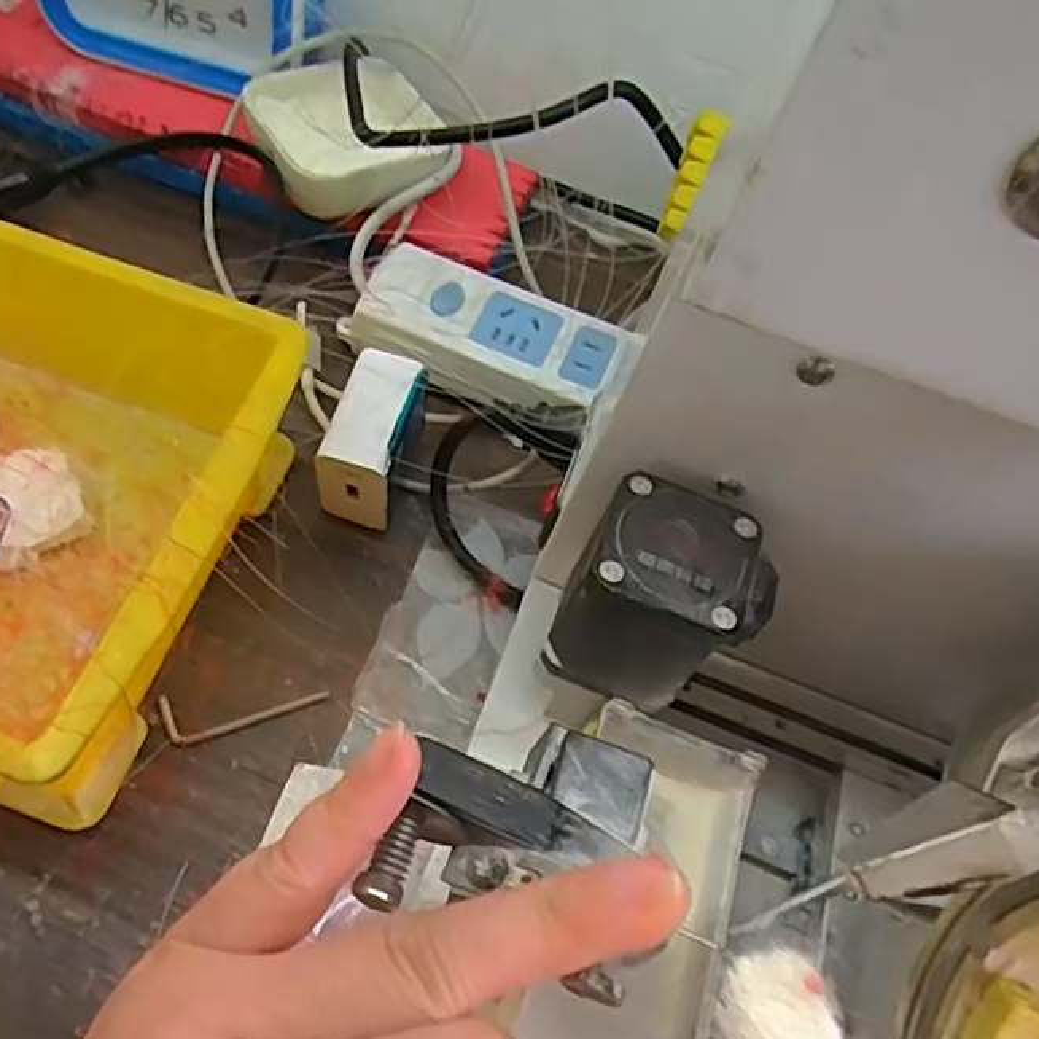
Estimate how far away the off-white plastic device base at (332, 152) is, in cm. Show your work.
Endpoints: (284, 192), (433, 109)
Actual size ≈ 8.2 cm
Apparent size = √((433 - 284)² + (192 - 109)²) = 171 px
Focal length ≈ 900 px
Distance = focal length · actual size / apparent size = 900 · 8.2 / 171 = 43.2 cm
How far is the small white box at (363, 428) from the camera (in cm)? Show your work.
Endpoints: (387, 351), (343, 520)
Actual size ≈ 6.8 cm
Apparent size = √((387 - 343)² + (520 - 351)²) = 175 px
Distance = focal length · actual size / apparent size = 900 · 6.8 / 175 = 35.0 cm
